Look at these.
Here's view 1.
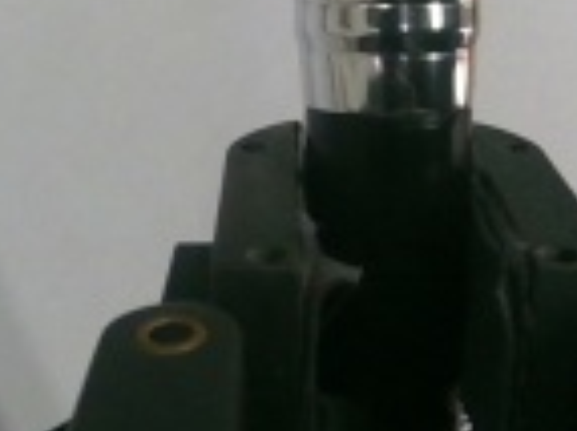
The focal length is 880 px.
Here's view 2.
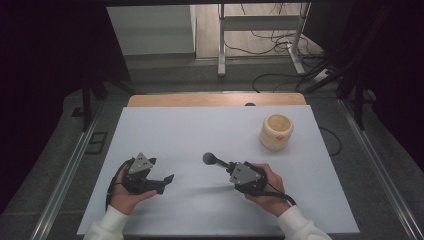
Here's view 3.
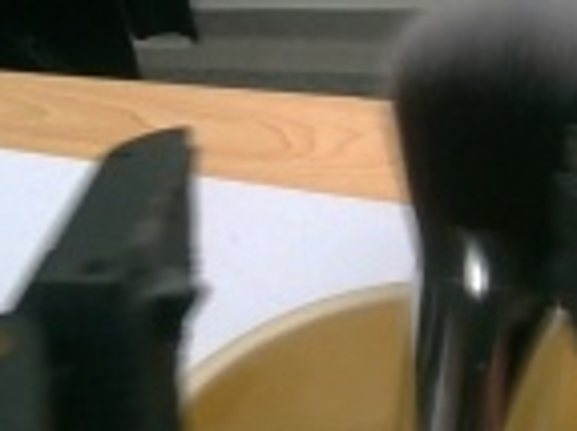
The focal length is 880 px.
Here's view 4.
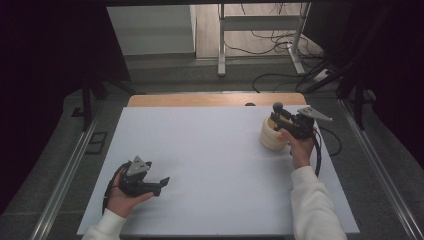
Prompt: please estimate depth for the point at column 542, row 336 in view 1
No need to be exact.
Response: 8 centimetres

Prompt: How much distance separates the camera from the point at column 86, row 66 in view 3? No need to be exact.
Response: 152 centimetres

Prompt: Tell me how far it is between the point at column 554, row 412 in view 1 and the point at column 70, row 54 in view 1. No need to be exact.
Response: 15 centimetres

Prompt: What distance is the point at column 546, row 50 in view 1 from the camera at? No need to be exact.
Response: 29 centimetres

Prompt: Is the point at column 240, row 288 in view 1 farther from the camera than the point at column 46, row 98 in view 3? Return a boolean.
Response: false

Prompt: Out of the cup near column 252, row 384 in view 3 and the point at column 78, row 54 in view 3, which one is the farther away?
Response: the point at column 78, row 54 in view 3

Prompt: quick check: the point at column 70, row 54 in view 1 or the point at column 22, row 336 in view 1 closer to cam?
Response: the point at column 22, row 336 in view 1

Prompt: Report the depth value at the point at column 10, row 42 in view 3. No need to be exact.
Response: 153 centimetres

